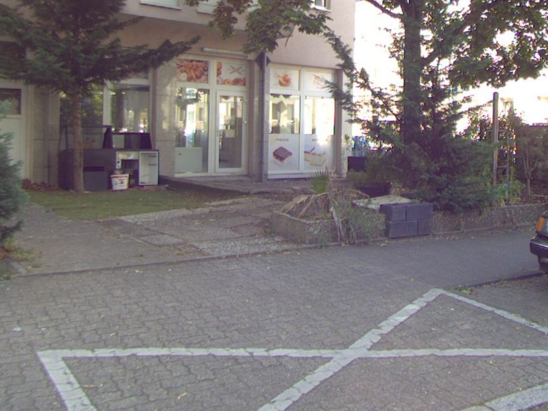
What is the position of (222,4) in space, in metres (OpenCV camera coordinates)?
(-1.00, -3.78, 12.16)

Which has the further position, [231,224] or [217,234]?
[231,224]

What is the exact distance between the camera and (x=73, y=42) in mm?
11939

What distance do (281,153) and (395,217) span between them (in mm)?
9638

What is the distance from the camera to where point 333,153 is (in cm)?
1876

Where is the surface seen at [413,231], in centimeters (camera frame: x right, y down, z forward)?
(184, 32, 836)

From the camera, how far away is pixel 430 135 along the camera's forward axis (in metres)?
8.73

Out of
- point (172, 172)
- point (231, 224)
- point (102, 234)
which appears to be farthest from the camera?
point (172, 172)

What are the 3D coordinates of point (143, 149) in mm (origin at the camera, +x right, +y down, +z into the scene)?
(-2889, -1218, 14215)

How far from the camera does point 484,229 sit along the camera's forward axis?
909 cm

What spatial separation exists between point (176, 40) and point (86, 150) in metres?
2.93

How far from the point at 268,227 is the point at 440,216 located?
2400 mm

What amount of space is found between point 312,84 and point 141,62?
22.6 ft

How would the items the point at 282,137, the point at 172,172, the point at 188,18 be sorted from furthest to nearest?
1. the point at 282,137
2. the point at 172,172
3. the point at 188,18

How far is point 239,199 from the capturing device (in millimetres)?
10761

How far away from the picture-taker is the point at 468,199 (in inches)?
340

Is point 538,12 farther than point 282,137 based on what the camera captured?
No

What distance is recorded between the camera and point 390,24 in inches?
355

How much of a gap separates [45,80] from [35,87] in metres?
1.57

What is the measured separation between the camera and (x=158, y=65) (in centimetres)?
1229

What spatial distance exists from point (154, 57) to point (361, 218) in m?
6.26

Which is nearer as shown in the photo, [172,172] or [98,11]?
[98,11]

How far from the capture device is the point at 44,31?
12.4 m
